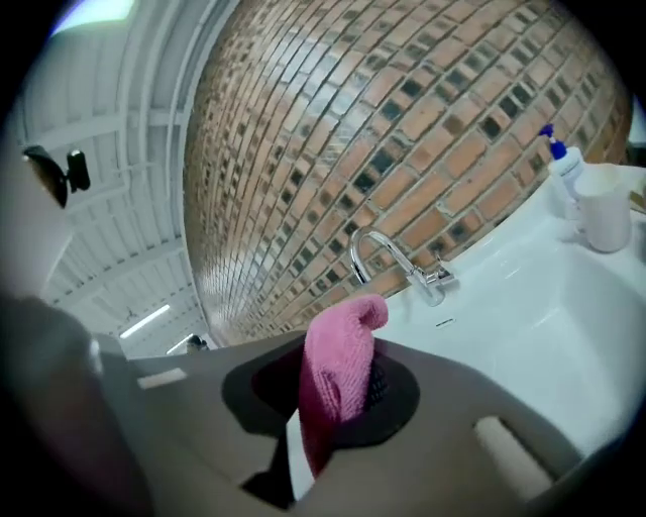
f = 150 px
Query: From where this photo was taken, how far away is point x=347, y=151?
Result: roughly 337 millimeters
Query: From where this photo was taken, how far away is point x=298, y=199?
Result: roughly 470 millimeters
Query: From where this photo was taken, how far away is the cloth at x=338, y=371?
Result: roughly 70 millimeters
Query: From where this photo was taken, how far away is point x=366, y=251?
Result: roughly 426 millimeters
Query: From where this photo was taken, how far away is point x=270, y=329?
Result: roughly 1072 millimeters
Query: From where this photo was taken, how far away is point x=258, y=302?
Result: roughly 956 millimeters
